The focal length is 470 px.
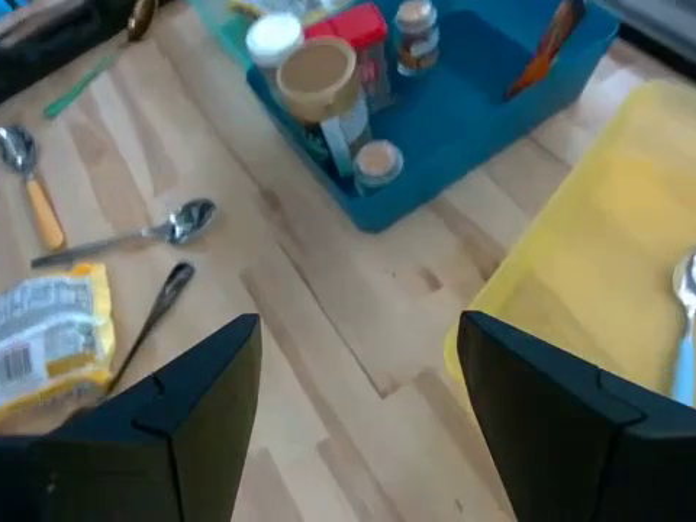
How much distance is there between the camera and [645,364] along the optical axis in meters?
0.317

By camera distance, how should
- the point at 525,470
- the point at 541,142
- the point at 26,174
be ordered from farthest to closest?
the point at 26,174 → the point at 541,142 → the point at 525,470

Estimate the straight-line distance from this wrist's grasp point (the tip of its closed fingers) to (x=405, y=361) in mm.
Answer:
246

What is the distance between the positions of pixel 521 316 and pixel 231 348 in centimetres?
29.9

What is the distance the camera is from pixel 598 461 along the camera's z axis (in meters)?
0.069

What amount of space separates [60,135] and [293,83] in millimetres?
347

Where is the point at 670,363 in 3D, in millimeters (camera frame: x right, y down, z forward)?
(209, 66, 315)

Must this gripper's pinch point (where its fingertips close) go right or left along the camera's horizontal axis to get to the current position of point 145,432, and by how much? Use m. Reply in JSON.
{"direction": "left", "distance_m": 0.030}

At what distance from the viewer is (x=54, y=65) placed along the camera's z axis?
57.5 centimetres

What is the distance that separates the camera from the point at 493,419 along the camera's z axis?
10.1 centimetres

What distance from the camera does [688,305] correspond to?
32.4 centimetres

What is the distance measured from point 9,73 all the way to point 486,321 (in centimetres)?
67.7

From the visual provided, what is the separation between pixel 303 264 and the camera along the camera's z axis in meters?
0.396

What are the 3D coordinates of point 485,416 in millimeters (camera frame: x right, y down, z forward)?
(30, 34, 105)

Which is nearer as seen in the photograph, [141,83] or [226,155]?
[226,155]

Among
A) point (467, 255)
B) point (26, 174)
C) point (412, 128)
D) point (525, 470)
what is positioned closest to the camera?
point (525, 470)

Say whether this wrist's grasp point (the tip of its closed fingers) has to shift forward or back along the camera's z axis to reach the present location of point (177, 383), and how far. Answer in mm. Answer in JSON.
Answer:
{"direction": "back", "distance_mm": 39}

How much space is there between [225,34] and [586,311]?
0.472m

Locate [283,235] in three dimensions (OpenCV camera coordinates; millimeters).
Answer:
(-57, -22, 412)

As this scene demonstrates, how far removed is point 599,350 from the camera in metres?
0.326

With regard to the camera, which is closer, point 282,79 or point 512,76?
point 282,79

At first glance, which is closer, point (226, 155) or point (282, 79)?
point (282, 79)

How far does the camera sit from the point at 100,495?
0.045 meters

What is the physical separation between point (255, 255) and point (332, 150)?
11.3 cm

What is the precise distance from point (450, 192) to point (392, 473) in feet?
0.735

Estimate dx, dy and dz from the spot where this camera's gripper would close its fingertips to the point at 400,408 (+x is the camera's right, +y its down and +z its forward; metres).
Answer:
(0.031, 0.085, 0.223)

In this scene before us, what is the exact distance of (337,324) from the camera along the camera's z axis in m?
0.368
